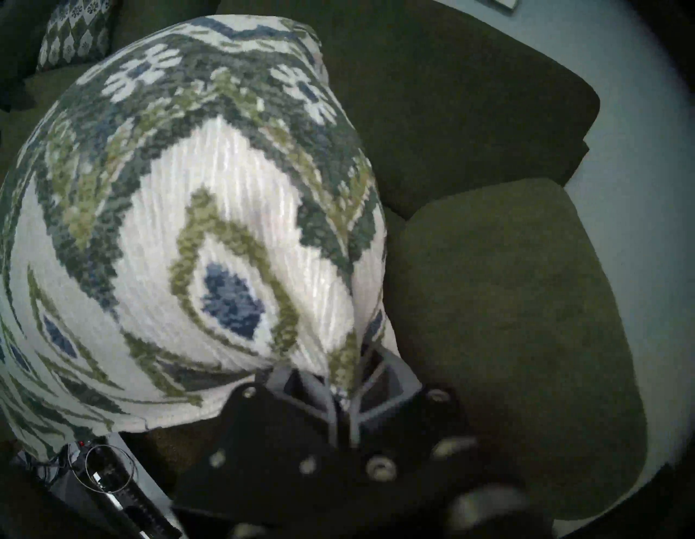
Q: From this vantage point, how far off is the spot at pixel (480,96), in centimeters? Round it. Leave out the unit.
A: 45
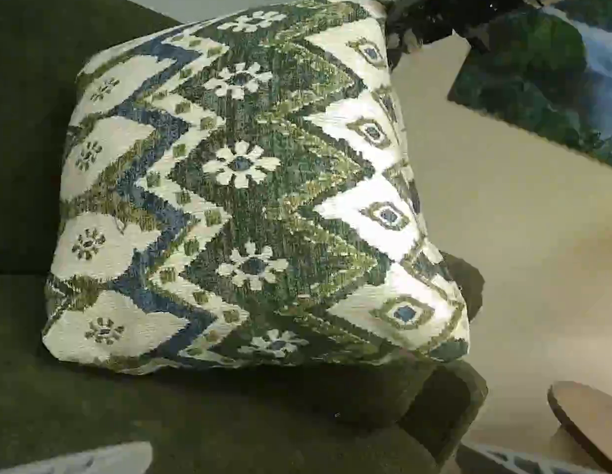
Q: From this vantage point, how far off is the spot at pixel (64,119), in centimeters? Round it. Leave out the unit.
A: 66
